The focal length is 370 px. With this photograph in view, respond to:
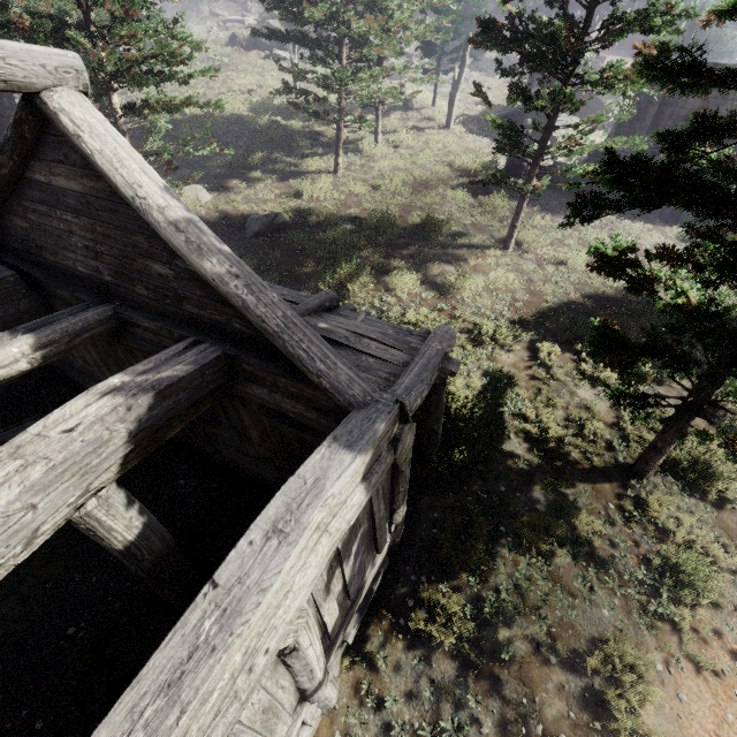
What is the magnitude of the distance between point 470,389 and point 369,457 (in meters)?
6.47

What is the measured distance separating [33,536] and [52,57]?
4.90 metres

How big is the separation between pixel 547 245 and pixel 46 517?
17869 millimetres

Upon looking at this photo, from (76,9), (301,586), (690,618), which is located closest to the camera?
(301,586)

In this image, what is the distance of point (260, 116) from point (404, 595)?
28.1 meters

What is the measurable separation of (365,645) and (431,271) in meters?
11.3

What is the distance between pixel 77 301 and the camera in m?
5.67

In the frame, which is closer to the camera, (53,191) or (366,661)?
(53,191)

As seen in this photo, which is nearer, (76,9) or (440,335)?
(440,335)

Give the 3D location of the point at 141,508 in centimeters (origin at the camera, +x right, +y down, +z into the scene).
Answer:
(-279, 171, 452)

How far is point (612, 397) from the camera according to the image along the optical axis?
6941mm

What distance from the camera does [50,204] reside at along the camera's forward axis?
5.04 metres

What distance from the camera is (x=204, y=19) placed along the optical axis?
176 ft

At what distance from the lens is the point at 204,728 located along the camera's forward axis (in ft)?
7.38

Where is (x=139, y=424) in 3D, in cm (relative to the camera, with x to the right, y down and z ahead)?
(-239, 58, 386)

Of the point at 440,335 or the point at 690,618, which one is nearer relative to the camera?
the point at 440,335

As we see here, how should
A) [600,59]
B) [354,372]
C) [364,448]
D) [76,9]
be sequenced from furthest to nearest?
[600,59] → [76,9] → [354,372] → [364,448]

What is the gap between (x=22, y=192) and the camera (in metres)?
5.21

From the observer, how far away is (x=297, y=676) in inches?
143

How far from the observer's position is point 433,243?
15375 mm

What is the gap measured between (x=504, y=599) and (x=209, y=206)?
17157 mm

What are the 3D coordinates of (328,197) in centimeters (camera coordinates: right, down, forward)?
(-190, -818, 1762)

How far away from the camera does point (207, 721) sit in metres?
2.26
